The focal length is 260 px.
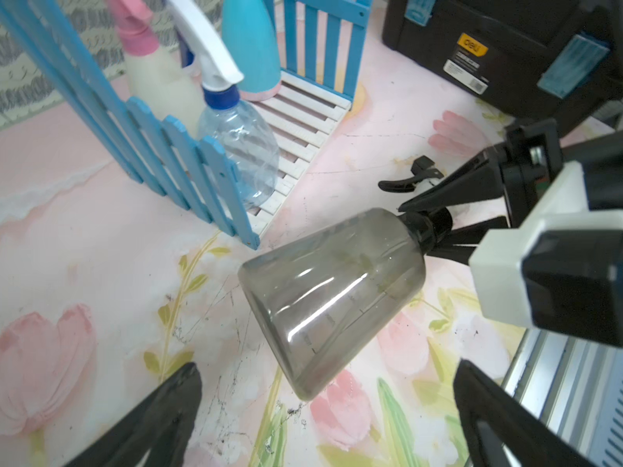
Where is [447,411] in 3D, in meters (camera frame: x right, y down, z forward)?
(0.143, 0.174, 0.269)

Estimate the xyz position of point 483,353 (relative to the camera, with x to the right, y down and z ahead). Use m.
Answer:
(0.198, 0.129, 0.292)

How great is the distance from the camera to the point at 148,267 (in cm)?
32.7

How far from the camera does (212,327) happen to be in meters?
0.30

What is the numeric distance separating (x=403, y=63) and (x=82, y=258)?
24.12 inches

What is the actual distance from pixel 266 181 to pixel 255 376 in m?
0.20

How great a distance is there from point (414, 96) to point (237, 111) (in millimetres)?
373

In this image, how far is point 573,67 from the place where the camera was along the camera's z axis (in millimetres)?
357

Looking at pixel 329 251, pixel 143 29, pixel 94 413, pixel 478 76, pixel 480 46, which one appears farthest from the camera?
pixel 478 76

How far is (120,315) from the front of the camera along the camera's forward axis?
11.96 inches

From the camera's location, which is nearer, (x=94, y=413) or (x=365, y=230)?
(x=365, y=230)

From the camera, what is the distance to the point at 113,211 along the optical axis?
1.172ft

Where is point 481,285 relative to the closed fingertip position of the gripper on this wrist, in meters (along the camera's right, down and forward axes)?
(0.068, -0.027, 0.015)

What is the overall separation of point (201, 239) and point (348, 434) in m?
0.26

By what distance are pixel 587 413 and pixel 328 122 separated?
0.47 metres

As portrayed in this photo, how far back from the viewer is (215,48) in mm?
200

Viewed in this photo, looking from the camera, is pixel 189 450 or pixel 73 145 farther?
pixel 73 145

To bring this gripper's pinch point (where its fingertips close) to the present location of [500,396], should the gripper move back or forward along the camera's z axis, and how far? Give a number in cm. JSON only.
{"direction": "back", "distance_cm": 2.4}

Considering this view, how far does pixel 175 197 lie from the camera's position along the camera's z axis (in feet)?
1.12

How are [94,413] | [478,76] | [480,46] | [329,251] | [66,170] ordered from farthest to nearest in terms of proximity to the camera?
[478,76], [480,46], [66,170], [94,413], [329,251]

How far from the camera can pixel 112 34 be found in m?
0.45

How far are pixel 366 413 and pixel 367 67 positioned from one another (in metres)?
0.54

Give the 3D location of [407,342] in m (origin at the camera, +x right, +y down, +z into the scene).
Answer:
(0.111, 0.116, 0.297)

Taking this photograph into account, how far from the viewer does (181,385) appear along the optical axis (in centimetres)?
8.8

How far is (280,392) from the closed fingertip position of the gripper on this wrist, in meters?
0.21

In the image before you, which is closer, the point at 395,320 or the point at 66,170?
the point at 395,320

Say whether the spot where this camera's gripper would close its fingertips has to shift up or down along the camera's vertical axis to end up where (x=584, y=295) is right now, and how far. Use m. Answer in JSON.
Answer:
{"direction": "up", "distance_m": 0.029}
